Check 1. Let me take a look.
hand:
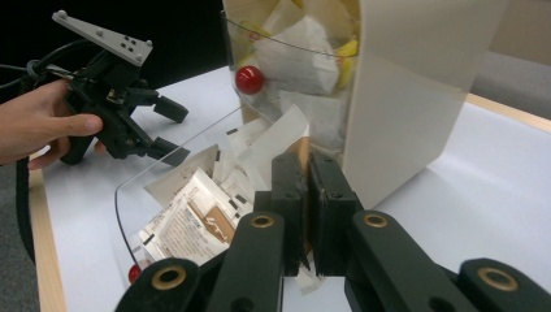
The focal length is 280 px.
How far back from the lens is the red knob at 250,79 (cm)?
16.5 centimeters.
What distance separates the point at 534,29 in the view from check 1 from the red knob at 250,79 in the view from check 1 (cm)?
150.7 centimeters.
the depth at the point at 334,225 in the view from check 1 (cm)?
7.8 centimeters.
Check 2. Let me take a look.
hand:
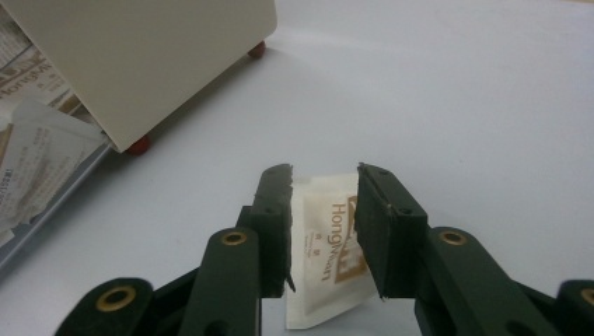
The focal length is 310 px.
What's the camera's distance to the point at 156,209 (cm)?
16.5 centimeters.
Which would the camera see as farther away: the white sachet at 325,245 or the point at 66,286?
The point at 66,286.
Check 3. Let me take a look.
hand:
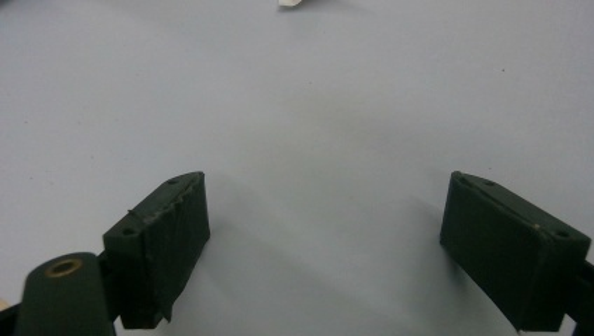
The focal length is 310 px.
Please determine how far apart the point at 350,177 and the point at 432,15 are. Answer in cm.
10.3 centimeters.
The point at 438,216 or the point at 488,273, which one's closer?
The point at 488,273.
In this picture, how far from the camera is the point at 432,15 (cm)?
15.3 centimeters.
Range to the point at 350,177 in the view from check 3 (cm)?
11.3 centimeters.
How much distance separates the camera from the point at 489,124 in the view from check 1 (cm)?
35.0 centimeters.
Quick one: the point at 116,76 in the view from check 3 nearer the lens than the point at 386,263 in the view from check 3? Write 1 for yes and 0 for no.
0
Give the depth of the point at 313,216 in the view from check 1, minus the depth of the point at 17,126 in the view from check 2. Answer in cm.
-4.1 centimeters.
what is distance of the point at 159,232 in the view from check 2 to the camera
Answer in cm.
15.5 centimeters.
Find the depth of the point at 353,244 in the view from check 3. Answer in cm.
10.6 centimeters.
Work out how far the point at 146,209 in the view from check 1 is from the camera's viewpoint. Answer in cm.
22.1 centimeters.
